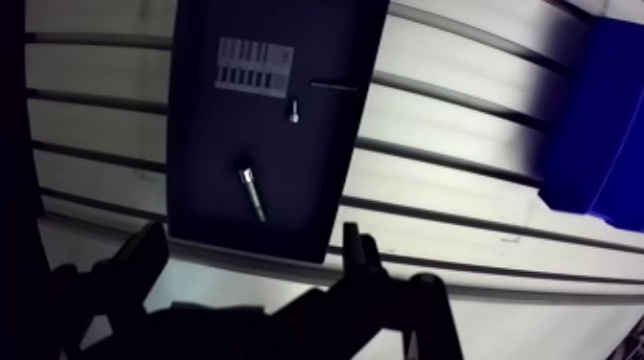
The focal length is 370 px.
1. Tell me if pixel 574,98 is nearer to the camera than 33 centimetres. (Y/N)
Y
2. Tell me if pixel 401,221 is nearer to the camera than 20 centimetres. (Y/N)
N
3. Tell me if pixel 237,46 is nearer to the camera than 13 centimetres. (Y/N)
N
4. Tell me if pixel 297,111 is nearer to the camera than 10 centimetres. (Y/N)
N
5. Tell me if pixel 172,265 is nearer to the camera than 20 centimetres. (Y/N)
N
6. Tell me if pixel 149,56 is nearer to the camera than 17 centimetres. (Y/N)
N
